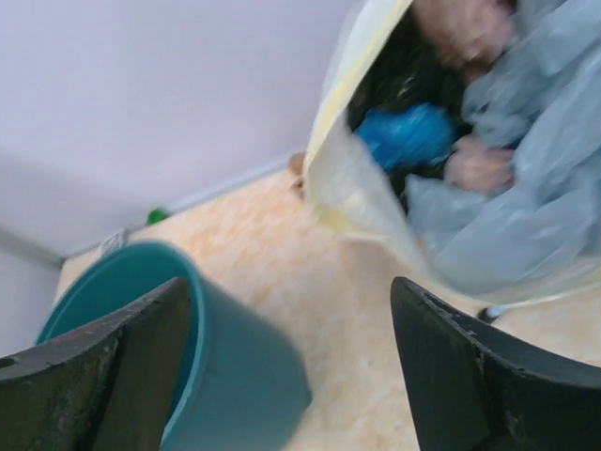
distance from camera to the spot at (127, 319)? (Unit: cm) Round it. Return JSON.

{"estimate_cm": 10}

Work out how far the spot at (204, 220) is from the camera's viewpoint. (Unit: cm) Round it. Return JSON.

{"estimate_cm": 83}

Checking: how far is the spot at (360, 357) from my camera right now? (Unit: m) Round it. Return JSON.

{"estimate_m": 0.56}

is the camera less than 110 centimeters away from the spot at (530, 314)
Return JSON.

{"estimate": true}

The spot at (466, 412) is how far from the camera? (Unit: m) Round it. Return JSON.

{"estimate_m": 0.08}

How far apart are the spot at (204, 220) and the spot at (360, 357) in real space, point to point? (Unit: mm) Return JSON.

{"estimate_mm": 439}

